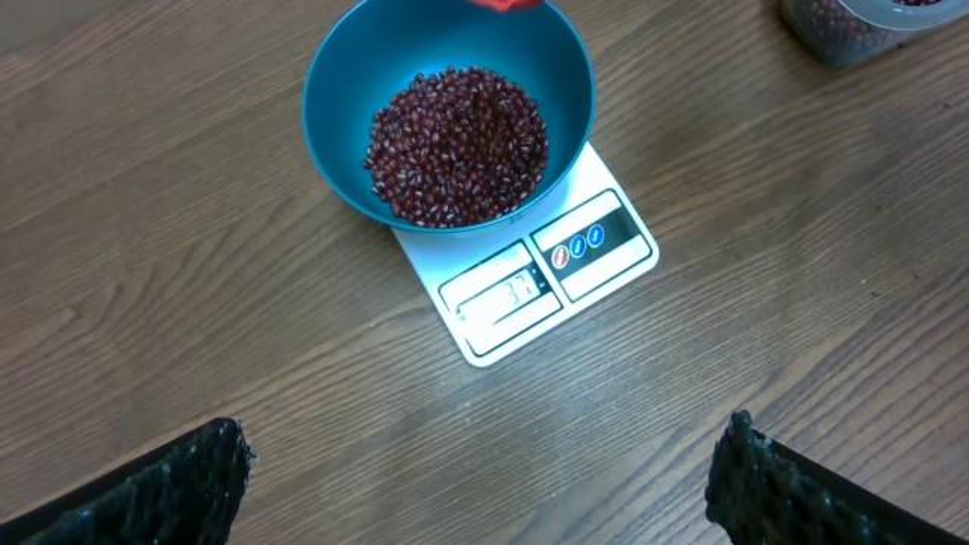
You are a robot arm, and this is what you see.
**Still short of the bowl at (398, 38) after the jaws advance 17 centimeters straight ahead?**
yes

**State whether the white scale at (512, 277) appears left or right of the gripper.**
right

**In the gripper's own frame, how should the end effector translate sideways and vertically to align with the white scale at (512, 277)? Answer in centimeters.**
1.8 centimeters to the right, then 7.7 centimeters down

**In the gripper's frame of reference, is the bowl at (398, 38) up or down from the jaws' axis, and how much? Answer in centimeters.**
7.0 centimeters up

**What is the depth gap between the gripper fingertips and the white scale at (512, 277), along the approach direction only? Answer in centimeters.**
23.0 centimeters

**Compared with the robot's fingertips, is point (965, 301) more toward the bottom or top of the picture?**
top

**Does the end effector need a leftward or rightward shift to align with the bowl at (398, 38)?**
left

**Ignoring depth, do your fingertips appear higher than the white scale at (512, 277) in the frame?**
no

